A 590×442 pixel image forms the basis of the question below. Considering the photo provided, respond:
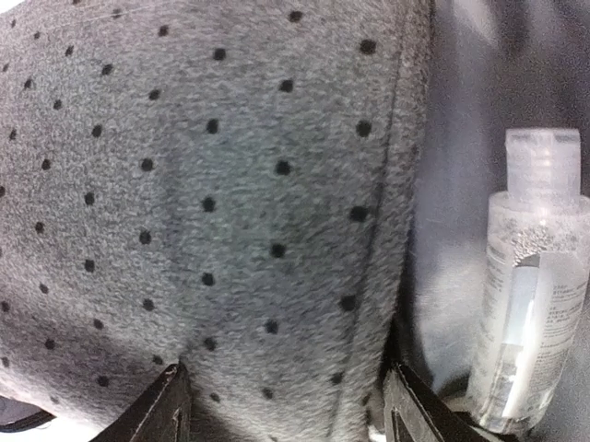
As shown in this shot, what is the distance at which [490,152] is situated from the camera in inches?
3.88

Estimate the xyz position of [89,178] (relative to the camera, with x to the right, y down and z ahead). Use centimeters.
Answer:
(-7.0, -1.5, 9.6)

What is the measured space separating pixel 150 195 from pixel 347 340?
0.254 feet

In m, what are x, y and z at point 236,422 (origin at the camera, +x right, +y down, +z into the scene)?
(-0.018, 0.071, 0.095)

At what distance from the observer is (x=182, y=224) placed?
94 millimetres

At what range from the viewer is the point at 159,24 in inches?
3.75

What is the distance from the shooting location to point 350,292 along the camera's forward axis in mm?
94

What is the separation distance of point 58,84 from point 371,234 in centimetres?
13.3

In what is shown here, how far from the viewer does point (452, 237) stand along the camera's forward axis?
0.117 m

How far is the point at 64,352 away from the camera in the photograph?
97 mm

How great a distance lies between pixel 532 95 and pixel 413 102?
0.047m

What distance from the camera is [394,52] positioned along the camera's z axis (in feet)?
0.295

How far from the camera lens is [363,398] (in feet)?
0.314

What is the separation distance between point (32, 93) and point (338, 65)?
12.6 centimetres

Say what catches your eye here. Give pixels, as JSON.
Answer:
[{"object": "clear bottle", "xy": [535, 276]}]
